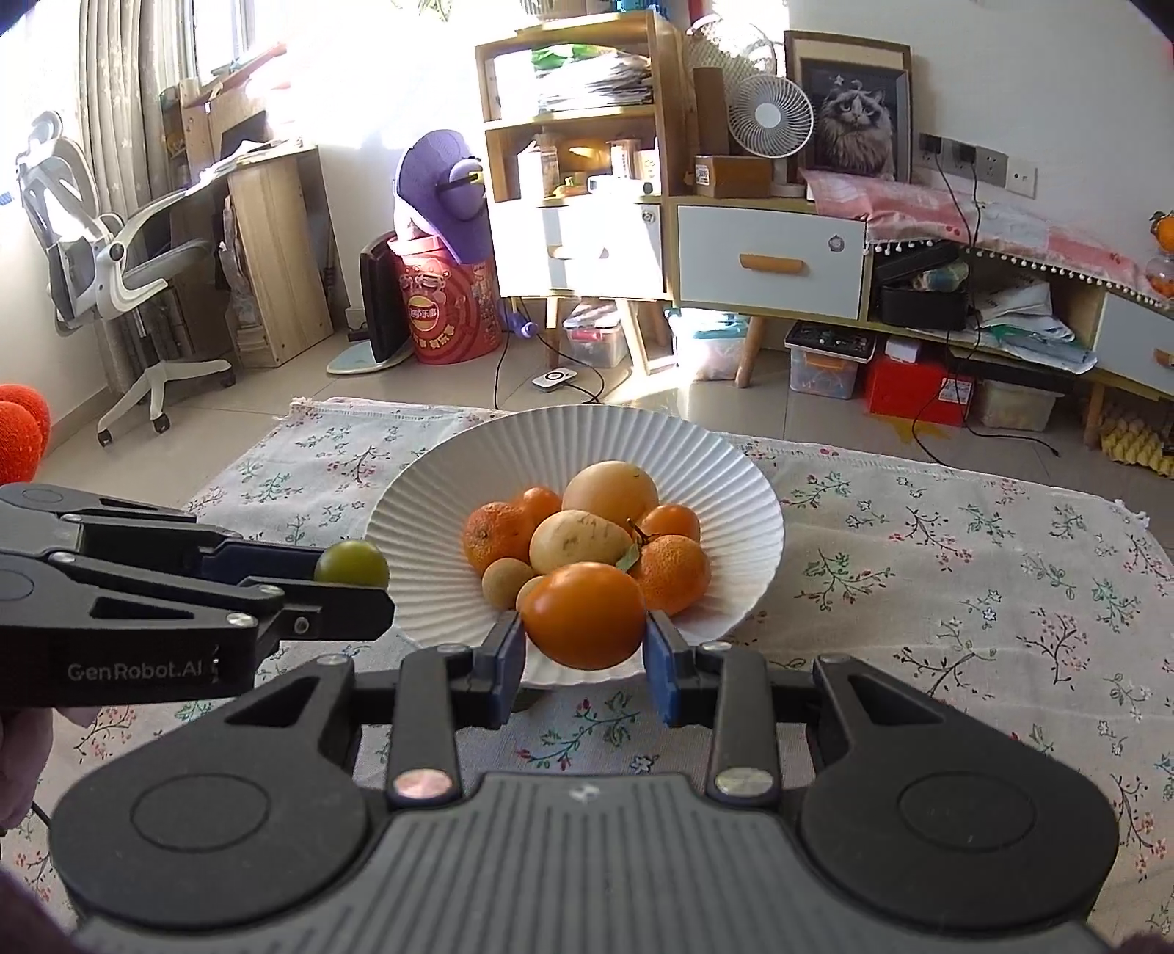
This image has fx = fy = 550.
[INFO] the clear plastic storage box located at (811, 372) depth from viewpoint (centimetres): 106.5
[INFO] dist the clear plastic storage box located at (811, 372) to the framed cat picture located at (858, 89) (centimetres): 67.2
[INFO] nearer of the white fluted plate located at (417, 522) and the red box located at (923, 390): white fluted plate
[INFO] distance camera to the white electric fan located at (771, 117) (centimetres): 84.1
